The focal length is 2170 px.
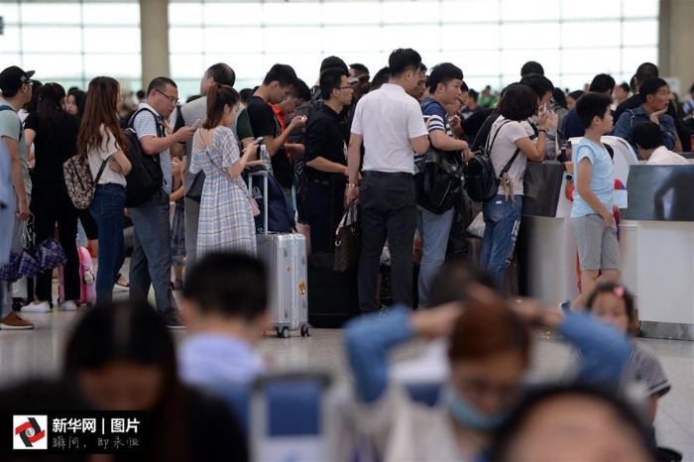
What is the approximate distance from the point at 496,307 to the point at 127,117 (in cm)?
2609

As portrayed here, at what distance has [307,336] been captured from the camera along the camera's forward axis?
48.8 feet

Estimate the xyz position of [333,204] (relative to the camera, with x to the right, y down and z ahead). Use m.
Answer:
(-0.10, -0.19, 15.97)

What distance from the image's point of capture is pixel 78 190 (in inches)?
589

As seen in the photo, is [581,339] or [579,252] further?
[579,252]

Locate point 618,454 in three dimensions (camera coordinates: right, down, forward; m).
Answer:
(0.36, 0.30, 2.91)

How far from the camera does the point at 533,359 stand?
403 cm

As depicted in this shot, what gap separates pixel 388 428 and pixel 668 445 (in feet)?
17.2

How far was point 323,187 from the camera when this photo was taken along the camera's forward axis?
1591 centimetres

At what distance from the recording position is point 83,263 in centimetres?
1784

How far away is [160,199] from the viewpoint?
50.1 feet

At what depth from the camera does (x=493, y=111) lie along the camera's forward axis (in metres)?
16.7

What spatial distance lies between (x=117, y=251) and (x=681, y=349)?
13.2 ft

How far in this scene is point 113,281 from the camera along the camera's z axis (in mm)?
15145

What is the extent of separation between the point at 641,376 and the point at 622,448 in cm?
495

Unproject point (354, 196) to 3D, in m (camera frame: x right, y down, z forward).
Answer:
(0.05, -0.24, 14.97)

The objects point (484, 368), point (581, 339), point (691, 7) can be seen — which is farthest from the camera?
point (691, 7)

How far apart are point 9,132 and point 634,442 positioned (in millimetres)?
12393

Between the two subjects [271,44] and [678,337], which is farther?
[271,44]

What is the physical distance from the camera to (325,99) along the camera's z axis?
51.7ft

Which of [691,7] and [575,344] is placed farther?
[691,7]

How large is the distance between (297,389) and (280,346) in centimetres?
1007

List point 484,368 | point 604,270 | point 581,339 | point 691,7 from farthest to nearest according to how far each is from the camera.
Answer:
point 691,7
point 604,270
point 581,339
point 484,368
